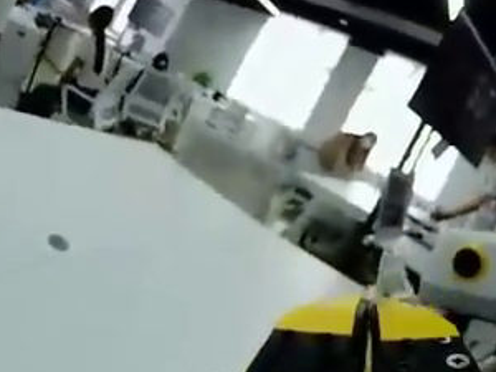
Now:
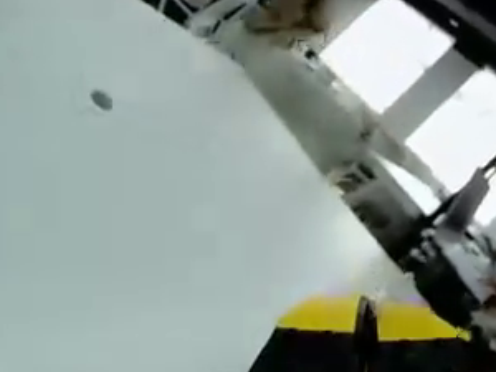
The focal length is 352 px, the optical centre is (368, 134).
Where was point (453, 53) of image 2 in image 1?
[352, 49]
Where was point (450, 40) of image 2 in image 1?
[345, 38]
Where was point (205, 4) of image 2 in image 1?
[103, 83]
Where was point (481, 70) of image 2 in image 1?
[383, 56]
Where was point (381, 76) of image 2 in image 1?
[290, 93]
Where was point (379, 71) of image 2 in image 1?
[287, 89]
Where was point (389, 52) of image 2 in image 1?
[291, 68]
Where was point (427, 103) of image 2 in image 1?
[341, 105]
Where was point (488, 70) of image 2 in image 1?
[389, 54]
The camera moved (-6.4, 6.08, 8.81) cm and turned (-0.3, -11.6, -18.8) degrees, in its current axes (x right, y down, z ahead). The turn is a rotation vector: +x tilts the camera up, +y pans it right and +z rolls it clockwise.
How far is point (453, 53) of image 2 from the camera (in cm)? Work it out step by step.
In image 1: (352, 49)
Lens distortion: small
Corrected for the turn = (352, 49) rotated by (0.3, 11.6, 18.8) degrees = (452, 57)
Parallax in y = 57 - 53 = 4 px, too small to triangulate
Depth by eye ≈ 519.4 cm
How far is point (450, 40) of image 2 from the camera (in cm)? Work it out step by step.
In image 1: (345, 38)
Lens distortion: small
Corrected for the turn = (345, 38) rotated by (0.3, 11.6, 18.8) degrees = (449, 44)
Parallax in y = 44 - 40 = 4 px, too small to triangulate
Depth by eye ≈ 526.1 cm
